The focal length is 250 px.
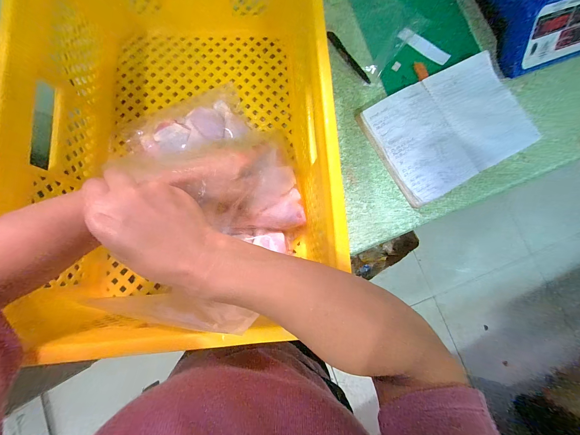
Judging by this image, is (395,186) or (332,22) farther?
(332,22)

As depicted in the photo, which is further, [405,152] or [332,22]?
[332,22]

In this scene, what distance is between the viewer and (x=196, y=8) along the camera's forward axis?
42.2 cm

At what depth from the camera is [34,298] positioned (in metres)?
0.276

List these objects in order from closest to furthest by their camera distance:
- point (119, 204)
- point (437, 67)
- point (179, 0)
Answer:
point (119, 204)
point (179, 0)
point (437, 67)

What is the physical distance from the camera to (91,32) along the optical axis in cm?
38.6

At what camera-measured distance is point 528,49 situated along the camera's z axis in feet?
1.499

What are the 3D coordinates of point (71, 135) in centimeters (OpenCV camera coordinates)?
(-29.7, -11.1, 33.8)

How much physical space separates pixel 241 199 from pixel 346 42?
0.401 meters

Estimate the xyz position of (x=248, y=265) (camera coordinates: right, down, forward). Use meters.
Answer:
(-0.032, 0.037, 0.192)

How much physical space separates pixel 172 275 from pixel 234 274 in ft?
0.143

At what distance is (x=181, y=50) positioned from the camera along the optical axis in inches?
17.49

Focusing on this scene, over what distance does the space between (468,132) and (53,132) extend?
2.104ft

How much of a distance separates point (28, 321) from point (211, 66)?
44.1cm

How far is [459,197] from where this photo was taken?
452mm

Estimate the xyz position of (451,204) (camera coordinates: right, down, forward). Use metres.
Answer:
(0.291, -0.024, 0.448)

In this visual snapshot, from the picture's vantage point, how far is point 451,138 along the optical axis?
0.451 m

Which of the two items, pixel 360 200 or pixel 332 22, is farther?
pixel 332 22

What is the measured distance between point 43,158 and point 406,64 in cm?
59.8

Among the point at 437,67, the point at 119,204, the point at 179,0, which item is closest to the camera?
the point at 119,204

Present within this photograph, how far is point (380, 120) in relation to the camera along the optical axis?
440mm

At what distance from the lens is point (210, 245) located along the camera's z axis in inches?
7.44

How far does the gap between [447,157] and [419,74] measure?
0.172m
